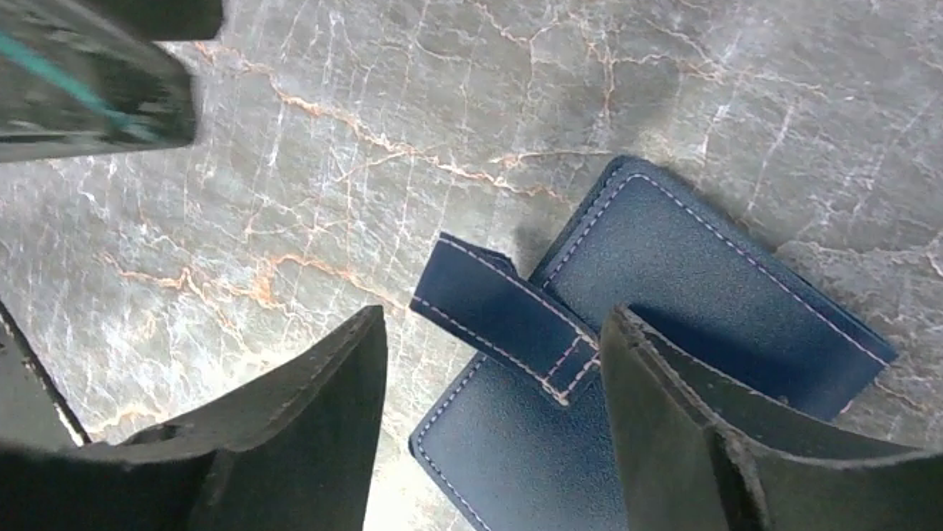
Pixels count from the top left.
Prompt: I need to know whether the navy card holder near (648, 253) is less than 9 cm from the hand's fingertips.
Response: yes

